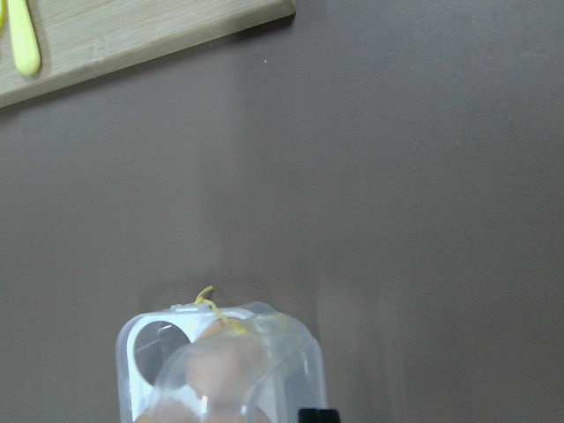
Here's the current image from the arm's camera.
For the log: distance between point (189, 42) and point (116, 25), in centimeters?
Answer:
5.6 cm
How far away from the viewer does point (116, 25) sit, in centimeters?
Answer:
28.5 cm
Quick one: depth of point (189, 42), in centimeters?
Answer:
27.8 cm
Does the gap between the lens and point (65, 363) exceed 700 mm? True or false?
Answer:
false
